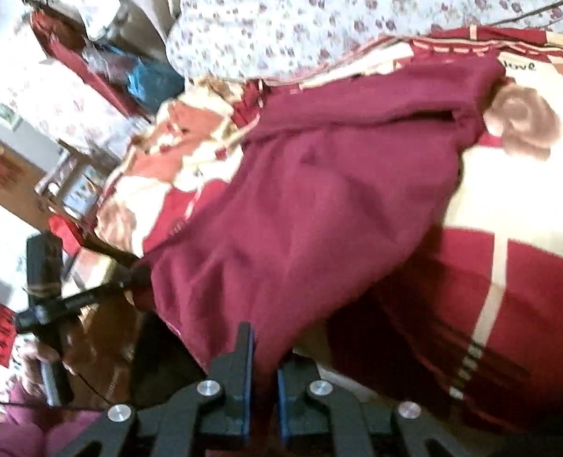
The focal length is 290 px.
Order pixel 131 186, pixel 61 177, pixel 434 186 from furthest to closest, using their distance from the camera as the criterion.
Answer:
pixel 61 177 > pixel 131 186 > pixel 434 186

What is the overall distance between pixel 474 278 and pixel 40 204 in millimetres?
1876

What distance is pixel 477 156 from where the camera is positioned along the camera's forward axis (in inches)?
7.91

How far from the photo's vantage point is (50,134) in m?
1.288

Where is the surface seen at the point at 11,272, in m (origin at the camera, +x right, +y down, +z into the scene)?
(-1.831, 0.243, 1.284)

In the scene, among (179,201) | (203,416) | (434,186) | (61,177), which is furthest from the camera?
(61,177)

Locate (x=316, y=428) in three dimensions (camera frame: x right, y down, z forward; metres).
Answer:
(0.011, 0.053, 0.062)

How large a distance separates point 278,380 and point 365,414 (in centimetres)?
3.1

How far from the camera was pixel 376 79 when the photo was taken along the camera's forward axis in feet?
1.164

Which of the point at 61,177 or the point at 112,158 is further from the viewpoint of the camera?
the point at 112,158

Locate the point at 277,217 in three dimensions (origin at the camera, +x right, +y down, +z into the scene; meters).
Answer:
(-0.004, -0.012, 0.297)

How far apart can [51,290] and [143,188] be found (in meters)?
0.430

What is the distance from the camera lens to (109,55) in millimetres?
894

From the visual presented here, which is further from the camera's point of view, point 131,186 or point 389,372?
point 131,186

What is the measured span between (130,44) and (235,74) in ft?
2.895

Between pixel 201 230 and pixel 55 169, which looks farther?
pixel 55 169

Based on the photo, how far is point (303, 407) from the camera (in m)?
0.071

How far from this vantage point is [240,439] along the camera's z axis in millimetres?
61

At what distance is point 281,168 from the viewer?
1.162 feet

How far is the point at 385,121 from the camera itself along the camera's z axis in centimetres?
28.9

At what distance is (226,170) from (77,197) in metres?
1.340

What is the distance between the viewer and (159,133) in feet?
2.416

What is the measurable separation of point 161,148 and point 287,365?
0.714 metres
